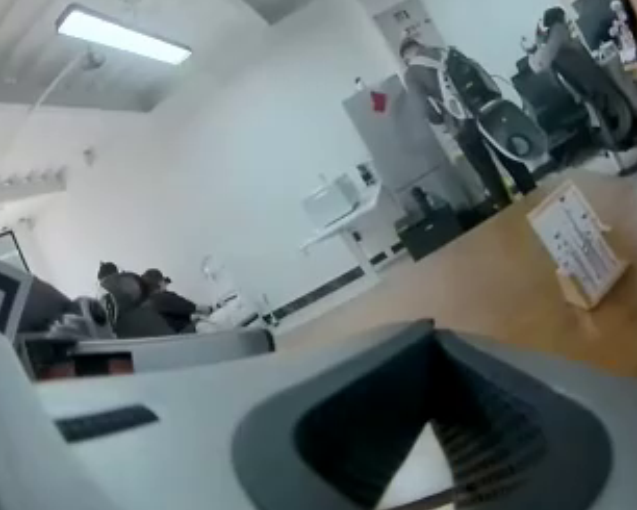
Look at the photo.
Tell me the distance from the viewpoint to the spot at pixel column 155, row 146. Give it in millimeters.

Approximately 3409 millimeters.

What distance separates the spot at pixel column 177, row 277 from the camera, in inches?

149.2 inches from the camera.

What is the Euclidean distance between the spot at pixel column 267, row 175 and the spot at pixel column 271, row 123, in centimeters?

Roughly 50.7 centimeters.

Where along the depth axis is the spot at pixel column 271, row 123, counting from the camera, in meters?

I'd estimate 2.985 meters.

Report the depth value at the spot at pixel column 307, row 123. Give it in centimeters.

289.6 centimeters.

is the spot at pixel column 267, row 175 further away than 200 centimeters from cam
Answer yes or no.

Yes.

